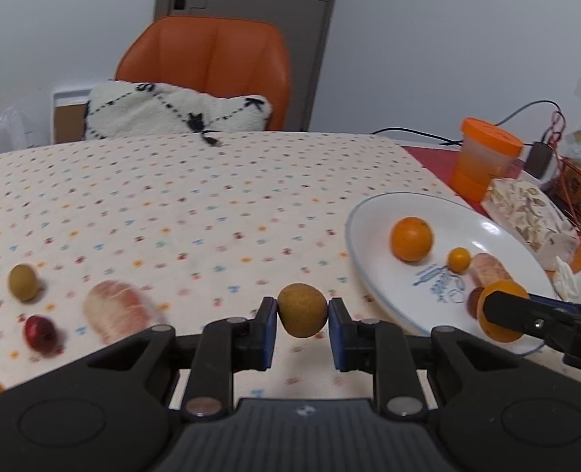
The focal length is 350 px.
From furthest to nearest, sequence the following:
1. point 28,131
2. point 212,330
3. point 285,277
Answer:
point 28,131, point 285,277, point 212,330

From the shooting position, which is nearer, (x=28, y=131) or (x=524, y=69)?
(x=524, y=69)

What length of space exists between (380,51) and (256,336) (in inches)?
55.72

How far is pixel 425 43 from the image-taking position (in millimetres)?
1003

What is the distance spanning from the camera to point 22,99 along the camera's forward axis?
45.16 inches

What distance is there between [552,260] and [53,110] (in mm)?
1732

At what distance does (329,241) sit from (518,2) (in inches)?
37.00

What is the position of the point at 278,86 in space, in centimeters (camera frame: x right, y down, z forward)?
(-3.2, -35.6, 77.1)

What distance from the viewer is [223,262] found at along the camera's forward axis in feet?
0.89

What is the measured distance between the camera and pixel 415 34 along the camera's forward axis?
1037mm

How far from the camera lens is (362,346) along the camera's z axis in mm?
104

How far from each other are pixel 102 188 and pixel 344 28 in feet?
4.98

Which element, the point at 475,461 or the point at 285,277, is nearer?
the point at 475,461

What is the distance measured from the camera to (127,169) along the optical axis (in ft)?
1.20

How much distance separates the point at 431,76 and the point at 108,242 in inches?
44.26

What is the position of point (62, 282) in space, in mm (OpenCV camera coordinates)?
(-174, 37, 219)

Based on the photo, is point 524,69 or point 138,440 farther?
point 524,69

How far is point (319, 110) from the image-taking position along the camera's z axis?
5.685 feet

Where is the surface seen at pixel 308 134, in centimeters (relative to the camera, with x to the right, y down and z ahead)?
(2.8, -16.5, 54.1)

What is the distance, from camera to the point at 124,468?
41mm

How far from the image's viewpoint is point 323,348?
219mm

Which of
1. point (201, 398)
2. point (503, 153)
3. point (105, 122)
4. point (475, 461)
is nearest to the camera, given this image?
point (475, 461)

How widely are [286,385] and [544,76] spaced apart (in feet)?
3.08
